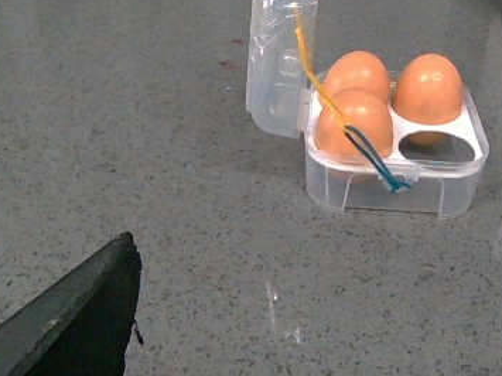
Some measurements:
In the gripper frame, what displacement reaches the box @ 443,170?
5.6 centimetres right / 9.3 centimetres down / 16.8 centimetres forward

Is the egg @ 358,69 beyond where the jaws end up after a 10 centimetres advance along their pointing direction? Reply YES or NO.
YES

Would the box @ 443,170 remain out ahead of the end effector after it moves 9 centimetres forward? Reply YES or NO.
YES

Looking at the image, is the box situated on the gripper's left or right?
right

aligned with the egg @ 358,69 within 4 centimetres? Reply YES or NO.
NO

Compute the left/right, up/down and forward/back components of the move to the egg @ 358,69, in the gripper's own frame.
1.5 centimetres right / 6.3 centimetres down / 23.0 centimetres forward

